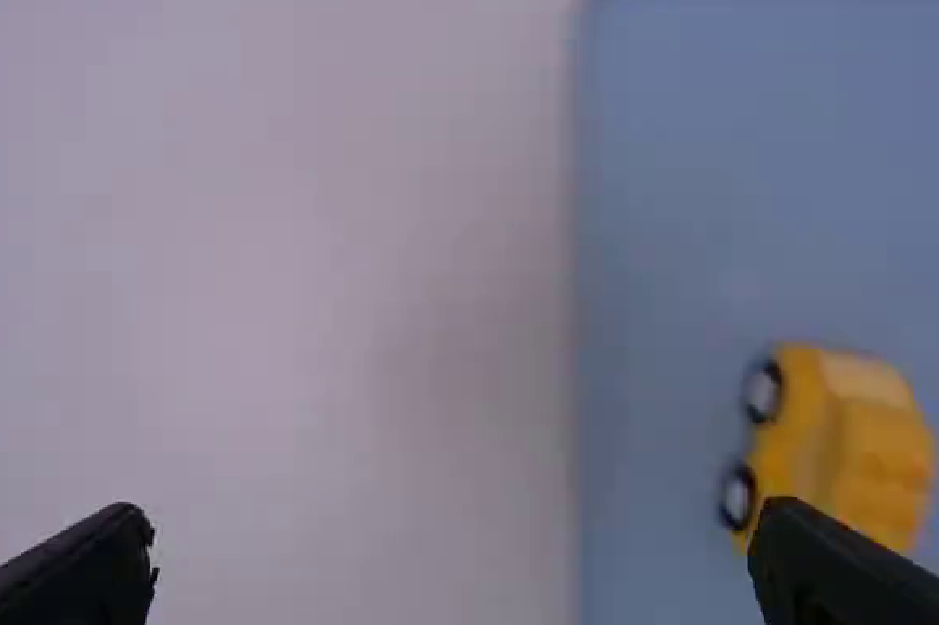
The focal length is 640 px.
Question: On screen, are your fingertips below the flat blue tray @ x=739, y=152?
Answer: yes

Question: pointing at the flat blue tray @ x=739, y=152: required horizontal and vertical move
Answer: right: 0.136 m / up: 0.007 m

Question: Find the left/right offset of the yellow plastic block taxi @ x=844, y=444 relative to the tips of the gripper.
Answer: right: 0.156 m

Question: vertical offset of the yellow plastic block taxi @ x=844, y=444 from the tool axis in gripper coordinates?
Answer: down: 0.087 m

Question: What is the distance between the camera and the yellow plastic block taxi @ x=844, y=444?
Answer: 0.250 m

